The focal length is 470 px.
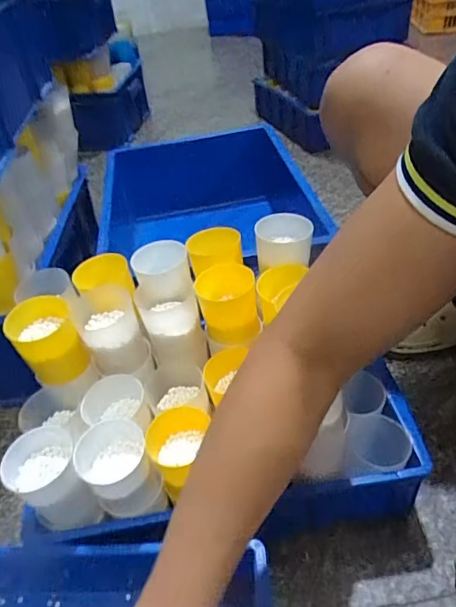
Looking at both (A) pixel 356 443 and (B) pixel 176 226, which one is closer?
(A) pixel 356 443

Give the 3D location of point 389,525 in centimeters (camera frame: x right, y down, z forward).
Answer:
(17.8, 24.5, 52.2)

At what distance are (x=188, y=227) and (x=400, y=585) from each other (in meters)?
0.813

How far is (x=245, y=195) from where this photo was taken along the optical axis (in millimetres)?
1073

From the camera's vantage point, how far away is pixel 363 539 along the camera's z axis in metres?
0.514

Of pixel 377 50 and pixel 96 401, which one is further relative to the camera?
pixel 96 401

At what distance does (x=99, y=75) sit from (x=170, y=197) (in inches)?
18.53

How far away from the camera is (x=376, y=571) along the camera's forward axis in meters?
0.488

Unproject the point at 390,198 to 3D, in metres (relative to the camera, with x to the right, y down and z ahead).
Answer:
(0.082, -0.053, 0.239)

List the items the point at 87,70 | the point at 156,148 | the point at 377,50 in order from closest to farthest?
the point at 377,50, the point at 156,148, the point at 87,70

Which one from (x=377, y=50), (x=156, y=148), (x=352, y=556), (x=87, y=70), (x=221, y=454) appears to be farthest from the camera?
(x=87, y=70)

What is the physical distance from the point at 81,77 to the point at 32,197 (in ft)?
2.180

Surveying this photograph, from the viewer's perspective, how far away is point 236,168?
40.57 inches

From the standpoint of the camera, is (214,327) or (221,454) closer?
(221,454)

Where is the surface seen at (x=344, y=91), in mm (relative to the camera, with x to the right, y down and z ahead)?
(112, -203, 451)

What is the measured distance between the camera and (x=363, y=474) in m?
0.458

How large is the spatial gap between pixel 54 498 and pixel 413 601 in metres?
0.360

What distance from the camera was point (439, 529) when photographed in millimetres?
513

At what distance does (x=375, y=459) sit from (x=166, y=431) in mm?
207

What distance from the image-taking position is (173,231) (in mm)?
1086

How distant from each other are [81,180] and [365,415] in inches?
27.24

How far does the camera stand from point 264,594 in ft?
1.565

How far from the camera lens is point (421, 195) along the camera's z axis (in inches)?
8.98
